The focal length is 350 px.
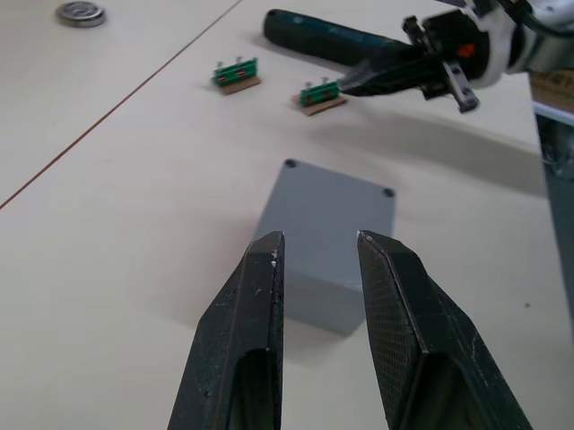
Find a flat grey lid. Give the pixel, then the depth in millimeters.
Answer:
(337, 202), 203 millimeters

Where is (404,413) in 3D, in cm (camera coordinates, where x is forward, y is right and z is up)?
(6.4, 2.1, -3.7)

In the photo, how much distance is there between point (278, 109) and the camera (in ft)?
1.11

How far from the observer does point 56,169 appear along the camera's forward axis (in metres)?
0.26

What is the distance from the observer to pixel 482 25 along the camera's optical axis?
26.7cm

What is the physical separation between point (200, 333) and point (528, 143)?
0.42 meters

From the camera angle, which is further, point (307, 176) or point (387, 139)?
point (387, 139)

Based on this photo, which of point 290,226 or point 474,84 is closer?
point 290,226

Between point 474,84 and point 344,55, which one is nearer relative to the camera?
point 474,84

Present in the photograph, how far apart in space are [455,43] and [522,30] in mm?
49

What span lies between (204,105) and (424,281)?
30.4cm

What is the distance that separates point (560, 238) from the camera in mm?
297

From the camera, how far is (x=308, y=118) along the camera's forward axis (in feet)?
1.11

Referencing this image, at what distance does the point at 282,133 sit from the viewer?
1.047 ft

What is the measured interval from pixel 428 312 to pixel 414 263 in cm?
1.3

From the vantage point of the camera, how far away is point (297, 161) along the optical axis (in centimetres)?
21.7

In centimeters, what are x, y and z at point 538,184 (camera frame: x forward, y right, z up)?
(32.9, 23.6, 2.7)

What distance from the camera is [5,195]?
0.803 ft
